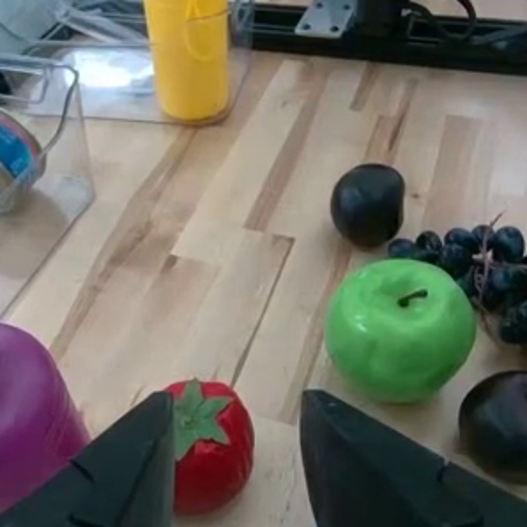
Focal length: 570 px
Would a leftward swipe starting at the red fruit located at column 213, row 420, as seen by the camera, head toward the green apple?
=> No
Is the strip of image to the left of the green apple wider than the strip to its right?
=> Yes
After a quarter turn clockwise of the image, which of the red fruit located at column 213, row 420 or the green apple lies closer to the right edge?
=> The green apple
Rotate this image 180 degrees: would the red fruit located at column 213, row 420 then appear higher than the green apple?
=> Yes
